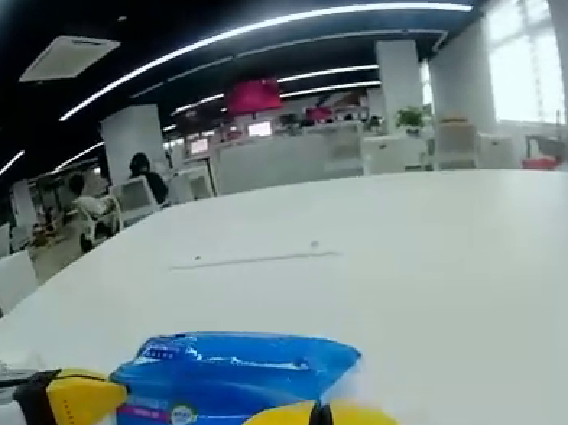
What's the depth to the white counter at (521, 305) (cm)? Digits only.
21.3
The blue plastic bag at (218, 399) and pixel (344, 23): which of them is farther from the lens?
pixel (344, 23)
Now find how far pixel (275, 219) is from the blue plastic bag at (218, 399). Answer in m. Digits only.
0.526
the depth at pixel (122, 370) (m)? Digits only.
0.143
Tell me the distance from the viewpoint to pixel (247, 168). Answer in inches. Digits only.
53.8
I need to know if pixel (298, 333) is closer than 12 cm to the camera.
No.
